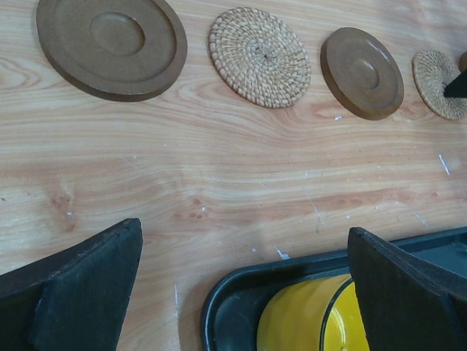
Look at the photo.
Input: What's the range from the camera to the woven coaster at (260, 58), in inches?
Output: Maybe 13.0 inches.
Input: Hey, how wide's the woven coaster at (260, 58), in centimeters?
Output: roughly 10.5 centimeters
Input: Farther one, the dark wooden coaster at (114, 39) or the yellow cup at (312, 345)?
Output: Looks like the dark wooden coaster.
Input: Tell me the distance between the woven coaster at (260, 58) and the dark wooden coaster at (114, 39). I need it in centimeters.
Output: Just about 13.0 centimeters.
